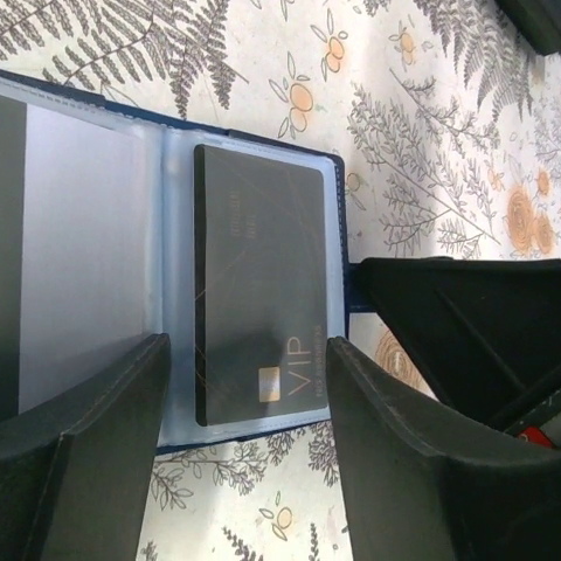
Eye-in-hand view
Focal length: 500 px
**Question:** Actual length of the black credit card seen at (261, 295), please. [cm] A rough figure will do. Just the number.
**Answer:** 9

